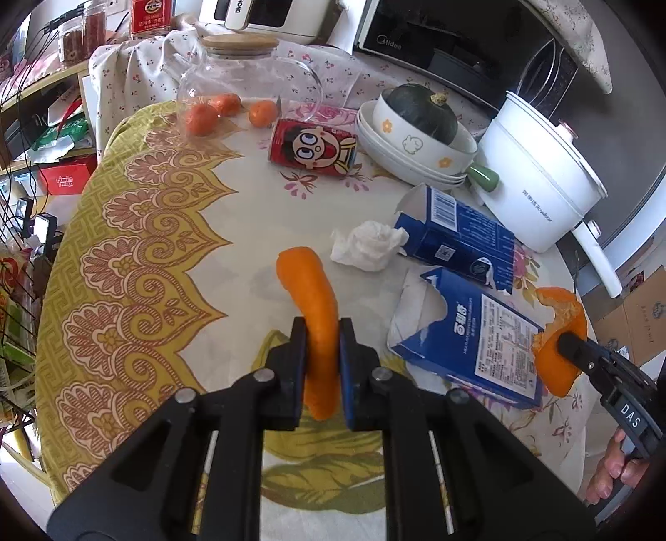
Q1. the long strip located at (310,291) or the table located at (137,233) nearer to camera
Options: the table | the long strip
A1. the long strip

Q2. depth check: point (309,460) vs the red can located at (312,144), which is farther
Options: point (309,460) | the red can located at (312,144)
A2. the red can located at (312,144)

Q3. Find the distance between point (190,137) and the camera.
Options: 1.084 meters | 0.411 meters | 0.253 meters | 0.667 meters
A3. 0.253 meters

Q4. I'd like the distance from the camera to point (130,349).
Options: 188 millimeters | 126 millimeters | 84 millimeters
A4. 126 millimeters

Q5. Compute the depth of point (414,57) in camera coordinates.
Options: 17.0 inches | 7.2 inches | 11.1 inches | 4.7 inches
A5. 11.1 inches

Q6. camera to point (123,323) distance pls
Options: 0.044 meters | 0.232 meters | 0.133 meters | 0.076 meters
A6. 0.133 meters

